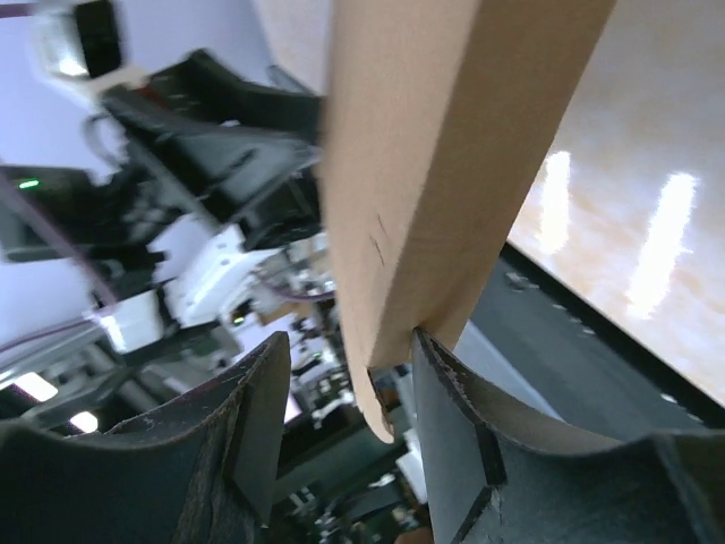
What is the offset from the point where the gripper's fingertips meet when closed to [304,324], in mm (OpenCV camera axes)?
(-438, 351, 3228)

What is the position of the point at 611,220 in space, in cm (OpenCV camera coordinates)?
(11.7, -2.6, 20.7)

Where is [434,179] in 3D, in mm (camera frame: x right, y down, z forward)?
(18, -24, 110)

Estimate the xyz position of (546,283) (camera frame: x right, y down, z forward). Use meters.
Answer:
(0.119, 0.005, 0.287)

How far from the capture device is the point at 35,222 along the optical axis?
0.944ft

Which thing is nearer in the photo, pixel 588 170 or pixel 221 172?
pixel 588 170

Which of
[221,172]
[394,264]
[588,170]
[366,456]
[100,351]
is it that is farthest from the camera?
[366,456]

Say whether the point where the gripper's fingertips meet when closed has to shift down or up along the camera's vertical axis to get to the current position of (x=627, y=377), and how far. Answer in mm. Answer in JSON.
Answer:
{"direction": "down", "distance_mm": 38}

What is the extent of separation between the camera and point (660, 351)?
0.720ft

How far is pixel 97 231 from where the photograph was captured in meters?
0.33

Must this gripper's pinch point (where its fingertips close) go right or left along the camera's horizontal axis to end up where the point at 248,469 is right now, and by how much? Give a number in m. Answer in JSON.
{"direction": "left", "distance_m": 0.018}

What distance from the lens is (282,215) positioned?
45.9 centimetres

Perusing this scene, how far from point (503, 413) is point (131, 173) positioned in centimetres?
31.4

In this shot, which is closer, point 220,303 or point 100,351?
point 220,303

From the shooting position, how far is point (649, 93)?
0.16m

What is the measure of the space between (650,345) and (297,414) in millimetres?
3459

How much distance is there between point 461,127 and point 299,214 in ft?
1.25

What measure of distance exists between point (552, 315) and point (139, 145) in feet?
0.91

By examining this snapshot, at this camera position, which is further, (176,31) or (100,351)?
(100,351)

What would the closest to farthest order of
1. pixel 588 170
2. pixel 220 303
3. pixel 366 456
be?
pixel 588 170
pixel 220 303
pixel 366 456

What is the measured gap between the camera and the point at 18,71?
0.56 metres

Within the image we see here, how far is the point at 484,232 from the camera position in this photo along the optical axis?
0.403 feet

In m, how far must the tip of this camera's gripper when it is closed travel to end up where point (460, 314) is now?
0.04

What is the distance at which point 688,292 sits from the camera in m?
0.19

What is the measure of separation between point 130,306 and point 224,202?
238mm

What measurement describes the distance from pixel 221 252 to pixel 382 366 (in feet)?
1.25

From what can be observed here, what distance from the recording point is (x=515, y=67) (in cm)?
8.9
